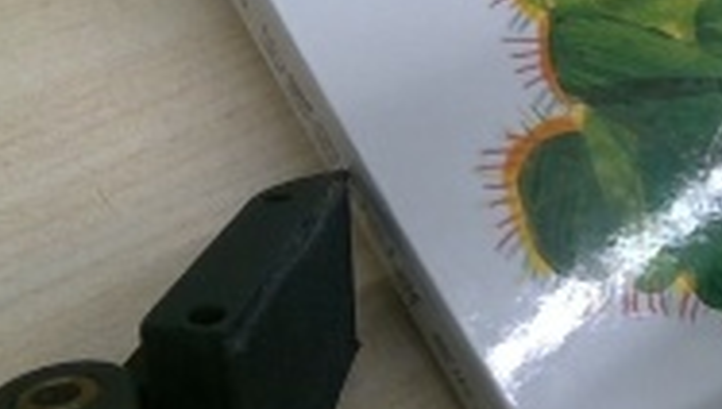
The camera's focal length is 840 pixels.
Q1. The surface at (x=330, y=329) — depth (inches)?
A1. around 3.4 inches

Q2. Tell me which of the surface at (x=36, y=121) and the surface at (x=249, y=9) is more distant from the lens.
A2. the surface at (x=36, y=121)

Q3. Report the point-to-point distance between the surface at (x=249, y=9) and the surface at (x=673, y=59). In inches, please.
A3. around 1.9 inches

Q4. Which object has the greater depth, the surface at (x=256, y=90) or the surface at (x=472, y=237)?
A4. the surface at (x=256, y=90)

Q5. What distance is the surface at (x=673, y=59) from the camera at (inches)?
A5. around 3.6 inches

Q6. Guess how far the surface at (x=388, y=218) is from the lens. In inches, please.
A6. around 3.5 inches

